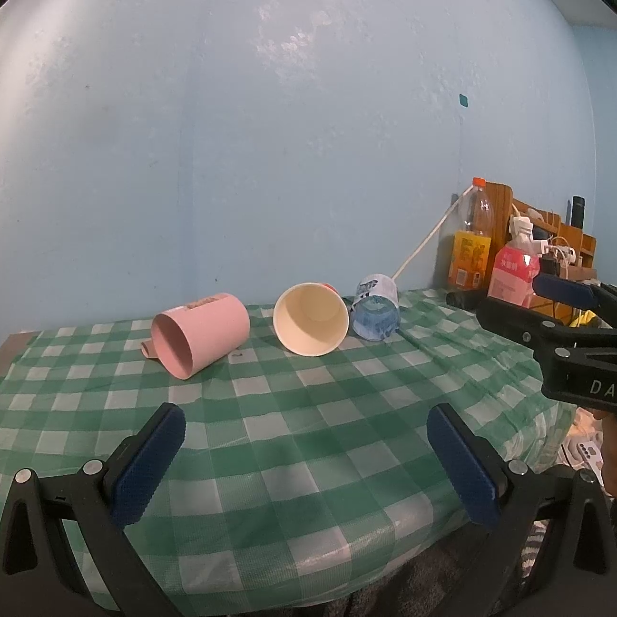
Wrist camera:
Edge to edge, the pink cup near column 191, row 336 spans 6.5 centimetres.
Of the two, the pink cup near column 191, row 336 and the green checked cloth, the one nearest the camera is the green checked cloth.
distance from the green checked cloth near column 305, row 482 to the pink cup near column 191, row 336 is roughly 16.3 centimetres
